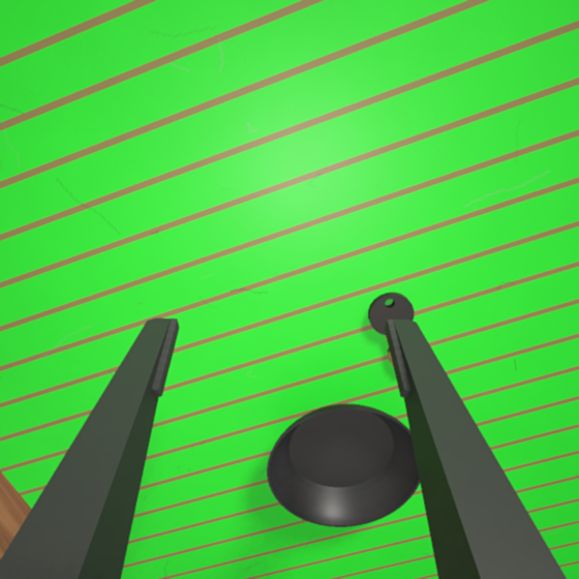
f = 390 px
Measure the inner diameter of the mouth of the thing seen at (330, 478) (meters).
Approximately 0.067 m

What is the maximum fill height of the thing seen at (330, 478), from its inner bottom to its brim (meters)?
Approximately 0.014 m

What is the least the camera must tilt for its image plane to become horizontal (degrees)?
Approximately 22°

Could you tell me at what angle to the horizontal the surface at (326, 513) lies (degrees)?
Approximately 60°

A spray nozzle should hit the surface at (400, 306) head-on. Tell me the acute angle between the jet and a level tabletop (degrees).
Approximately 90°

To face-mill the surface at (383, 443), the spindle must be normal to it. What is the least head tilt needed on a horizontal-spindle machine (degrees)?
Approximately 90°

